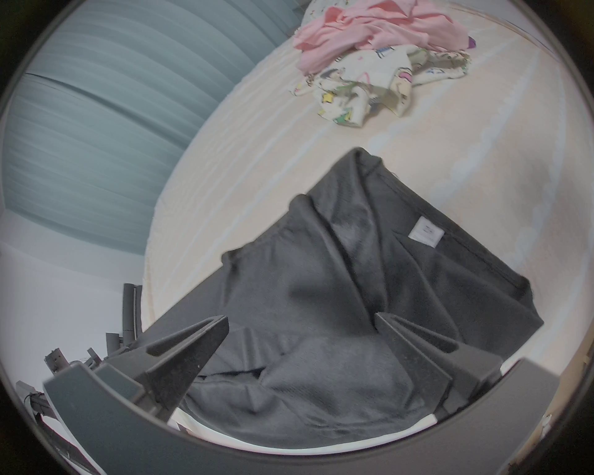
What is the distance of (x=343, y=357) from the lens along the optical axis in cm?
10.2

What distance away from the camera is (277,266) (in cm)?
16.5

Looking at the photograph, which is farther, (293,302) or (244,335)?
(244,335)

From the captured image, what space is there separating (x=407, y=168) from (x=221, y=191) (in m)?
0.31

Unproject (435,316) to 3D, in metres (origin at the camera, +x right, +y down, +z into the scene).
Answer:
(0.091, 0.052, 0.078)

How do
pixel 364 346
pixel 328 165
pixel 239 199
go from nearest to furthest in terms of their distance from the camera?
pixel 364 346 < pixel 328 165 < pixel 239 199

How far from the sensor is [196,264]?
0.940 ft

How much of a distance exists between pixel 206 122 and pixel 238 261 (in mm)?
1061

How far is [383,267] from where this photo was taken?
10.7 cm

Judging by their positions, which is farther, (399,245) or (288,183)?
(288,183)

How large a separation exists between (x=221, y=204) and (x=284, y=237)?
0.18 metres

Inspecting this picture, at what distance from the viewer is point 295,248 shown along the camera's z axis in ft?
0.51

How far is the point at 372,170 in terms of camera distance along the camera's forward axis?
12.9cm

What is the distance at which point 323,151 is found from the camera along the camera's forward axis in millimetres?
174

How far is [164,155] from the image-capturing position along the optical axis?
105.2 centimetres

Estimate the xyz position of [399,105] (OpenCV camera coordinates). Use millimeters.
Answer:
(102, -132, 114)

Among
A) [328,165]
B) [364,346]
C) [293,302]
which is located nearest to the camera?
[364,346]

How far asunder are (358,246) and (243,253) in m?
0.14

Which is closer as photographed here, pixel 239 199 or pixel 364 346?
pixel 364 346

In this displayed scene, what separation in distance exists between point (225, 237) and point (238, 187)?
0.09 meters

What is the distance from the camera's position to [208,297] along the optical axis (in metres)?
0.23

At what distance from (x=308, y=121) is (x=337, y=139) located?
7.4 cm

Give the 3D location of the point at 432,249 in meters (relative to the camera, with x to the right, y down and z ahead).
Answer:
(0.096, 0.009, 0.092)
